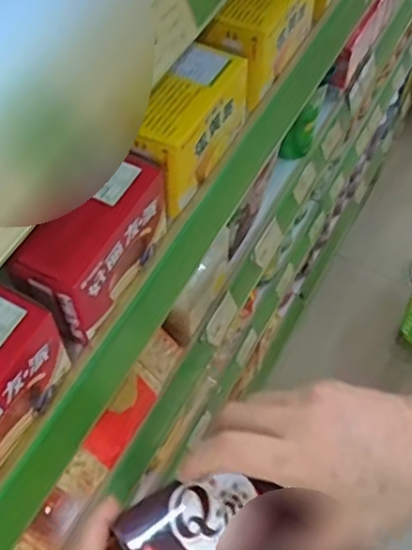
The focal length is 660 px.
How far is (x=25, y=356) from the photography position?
0.378 metres

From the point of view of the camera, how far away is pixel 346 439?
339 mm

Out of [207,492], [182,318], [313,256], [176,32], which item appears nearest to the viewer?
[176,32]

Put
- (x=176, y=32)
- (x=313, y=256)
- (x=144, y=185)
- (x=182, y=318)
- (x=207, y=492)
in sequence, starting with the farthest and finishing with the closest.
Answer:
(x=313, y=256), (x=182, y=318), (x=144, y=185), (x=207, y=492), (x=176, y=32)

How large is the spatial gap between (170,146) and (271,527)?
248 millimetres

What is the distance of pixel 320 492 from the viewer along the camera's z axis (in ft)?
1.136

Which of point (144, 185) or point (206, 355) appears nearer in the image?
point (144, 185)

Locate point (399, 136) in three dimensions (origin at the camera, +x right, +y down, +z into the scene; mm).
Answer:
(515, -376, 1803)

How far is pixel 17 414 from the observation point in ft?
1.290

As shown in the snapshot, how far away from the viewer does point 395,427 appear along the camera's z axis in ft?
1.140

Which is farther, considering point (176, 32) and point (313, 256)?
point (313, 256)

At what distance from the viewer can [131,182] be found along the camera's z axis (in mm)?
433

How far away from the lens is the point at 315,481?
1.126 ft

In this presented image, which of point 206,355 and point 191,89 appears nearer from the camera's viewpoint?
point 191,89

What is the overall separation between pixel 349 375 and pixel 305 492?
4.470 ft

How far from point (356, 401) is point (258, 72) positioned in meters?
0.302

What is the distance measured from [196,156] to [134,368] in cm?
25.8

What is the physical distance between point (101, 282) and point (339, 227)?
3.753 feet

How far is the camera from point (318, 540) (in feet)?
1.201

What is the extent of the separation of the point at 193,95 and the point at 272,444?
25.6 centimetres

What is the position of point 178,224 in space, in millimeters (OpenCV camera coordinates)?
(-22, -41, 521)

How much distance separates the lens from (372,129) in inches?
50.58

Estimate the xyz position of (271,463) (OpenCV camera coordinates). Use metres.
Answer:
(0.032, 0.094, 0.343)
